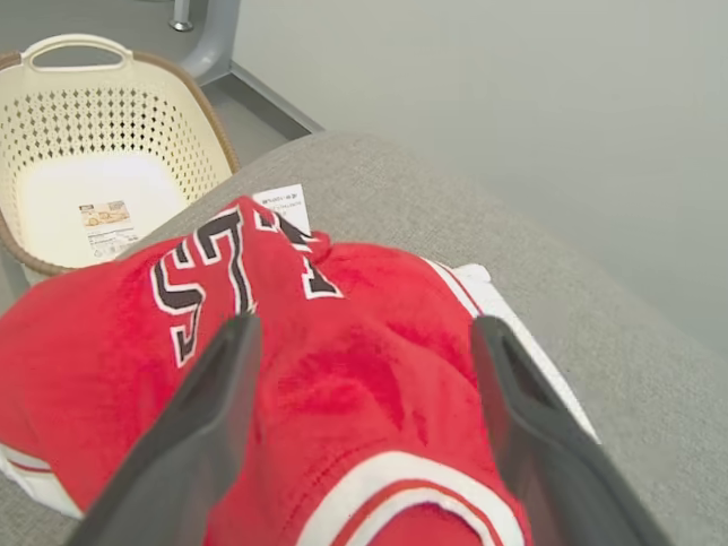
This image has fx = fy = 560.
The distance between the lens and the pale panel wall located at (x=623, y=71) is 55.7 centimetres.
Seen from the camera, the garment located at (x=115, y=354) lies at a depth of 20.8 centimetres.
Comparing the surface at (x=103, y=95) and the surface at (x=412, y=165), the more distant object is the surface at (x=103, y=95).
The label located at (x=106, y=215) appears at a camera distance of 73.2 centimetres.
